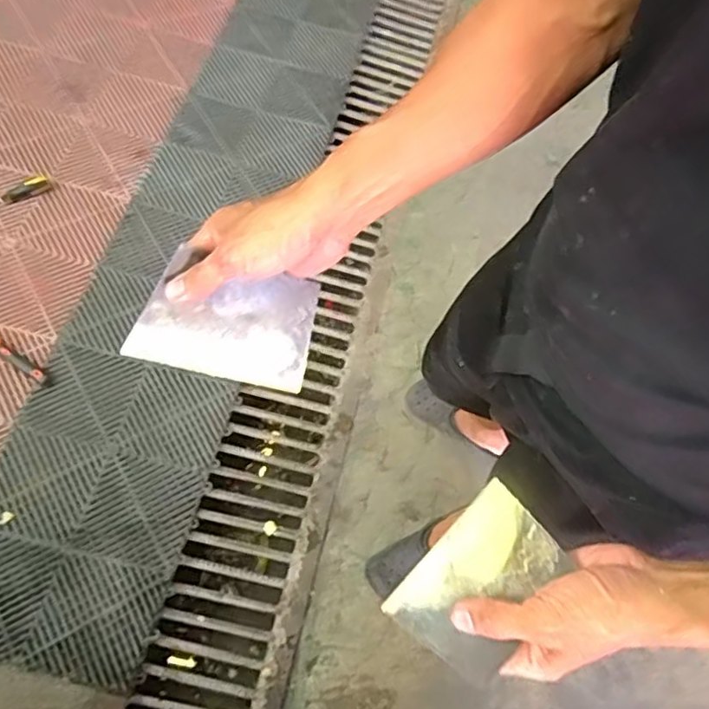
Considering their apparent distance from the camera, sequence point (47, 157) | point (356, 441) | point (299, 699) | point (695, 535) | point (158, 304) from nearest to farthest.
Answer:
point (695, 535) < point (158, 304) < point (299, 699) < point (356, 441) < point (47, 157)

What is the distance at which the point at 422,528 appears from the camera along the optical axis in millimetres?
1272

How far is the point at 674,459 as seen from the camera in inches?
14.72

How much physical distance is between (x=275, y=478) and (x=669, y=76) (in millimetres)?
1216

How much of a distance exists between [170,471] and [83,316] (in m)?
0.416

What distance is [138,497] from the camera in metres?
1.302

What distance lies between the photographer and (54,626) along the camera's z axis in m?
1.199

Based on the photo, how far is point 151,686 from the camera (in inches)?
46.33

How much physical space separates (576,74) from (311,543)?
109.0cm

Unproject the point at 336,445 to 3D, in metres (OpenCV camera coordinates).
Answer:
(-0.036, 0.195, 1.379)

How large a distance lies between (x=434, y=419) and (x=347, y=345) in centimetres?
28.7

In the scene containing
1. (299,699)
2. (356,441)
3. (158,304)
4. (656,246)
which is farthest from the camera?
(356,441)

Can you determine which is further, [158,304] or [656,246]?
[158,304]

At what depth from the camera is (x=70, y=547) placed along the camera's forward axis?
125.5 centimetres

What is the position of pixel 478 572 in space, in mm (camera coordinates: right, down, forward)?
(89, 155, 449)

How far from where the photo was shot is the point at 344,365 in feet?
4.872

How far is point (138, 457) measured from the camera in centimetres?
133.3

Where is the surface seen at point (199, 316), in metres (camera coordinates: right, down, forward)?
(-0.123, -0.030, 0.521)

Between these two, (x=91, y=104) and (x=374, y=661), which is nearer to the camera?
(x=374, y=661)

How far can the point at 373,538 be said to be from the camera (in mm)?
1301

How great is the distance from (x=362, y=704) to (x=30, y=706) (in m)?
0.576

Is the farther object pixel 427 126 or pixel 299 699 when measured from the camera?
pixel 299 699

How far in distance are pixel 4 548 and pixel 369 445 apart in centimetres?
72.2
